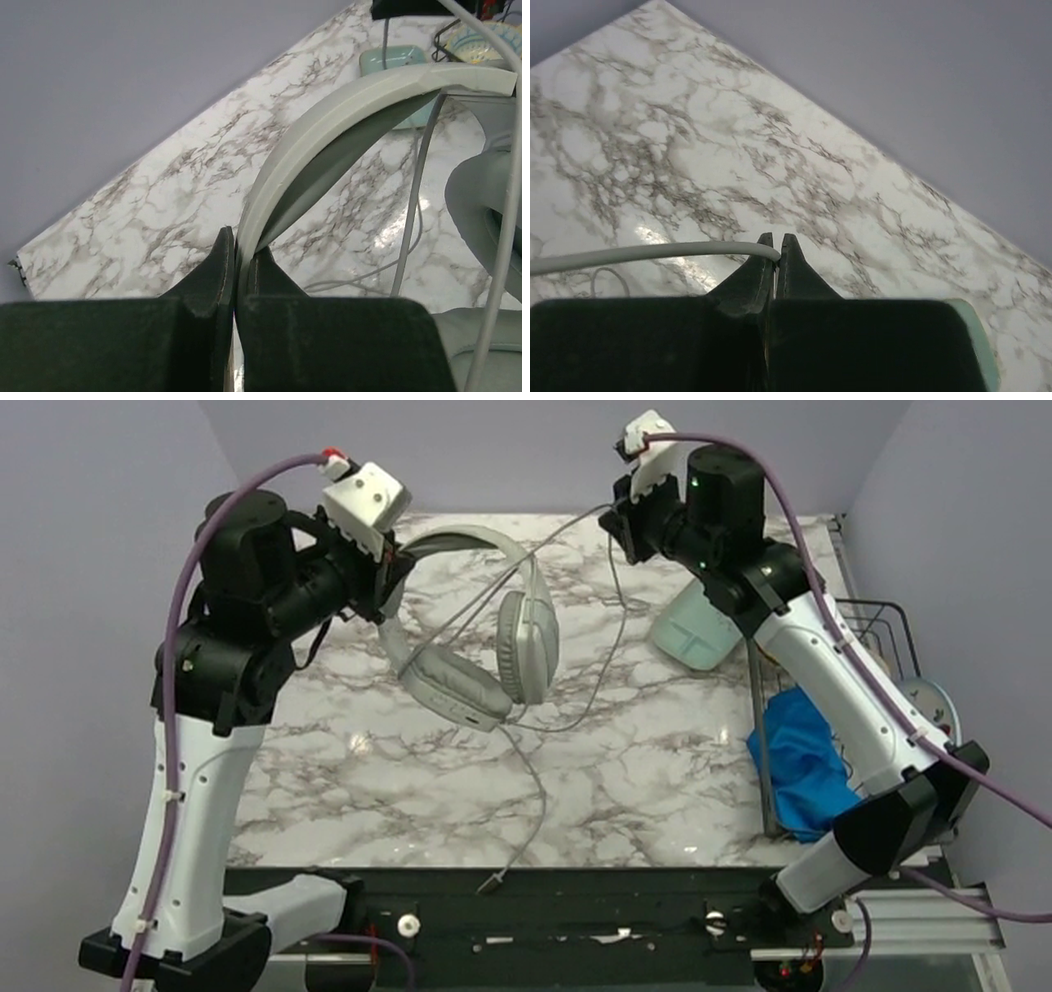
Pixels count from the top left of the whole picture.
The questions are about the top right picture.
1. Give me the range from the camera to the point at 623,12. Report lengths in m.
0.697m
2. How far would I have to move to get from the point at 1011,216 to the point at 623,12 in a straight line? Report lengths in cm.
87.6cm
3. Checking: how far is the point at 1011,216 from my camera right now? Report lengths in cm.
53.0cm
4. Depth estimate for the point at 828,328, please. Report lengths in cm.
3.2cm
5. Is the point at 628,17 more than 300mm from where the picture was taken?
yes
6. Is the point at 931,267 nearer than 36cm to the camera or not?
no
